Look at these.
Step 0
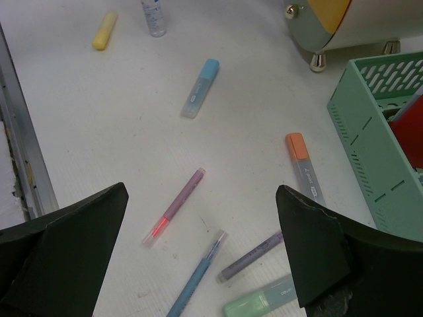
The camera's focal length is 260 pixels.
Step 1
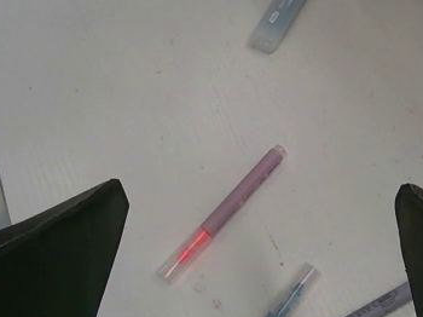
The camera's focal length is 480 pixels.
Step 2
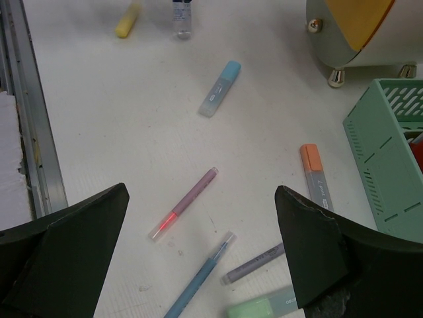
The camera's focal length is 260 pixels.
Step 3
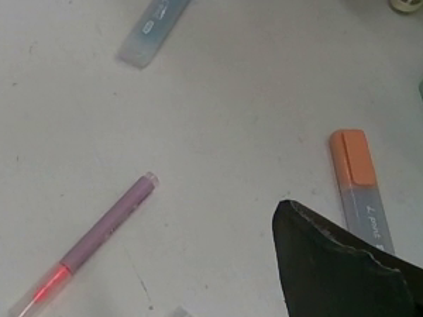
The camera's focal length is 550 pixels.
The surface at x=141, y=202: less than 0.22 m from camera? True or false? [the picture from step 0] false
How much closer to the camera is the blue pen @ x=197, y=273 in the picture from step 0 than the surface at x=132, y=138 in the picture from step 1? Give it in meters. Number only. 0.080
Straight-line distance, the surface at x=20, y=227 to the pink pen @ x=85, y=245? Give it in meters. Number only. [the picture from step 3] 0.043
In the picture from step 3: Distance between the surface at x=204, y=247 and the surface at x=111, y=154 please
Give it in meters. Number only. 0.087
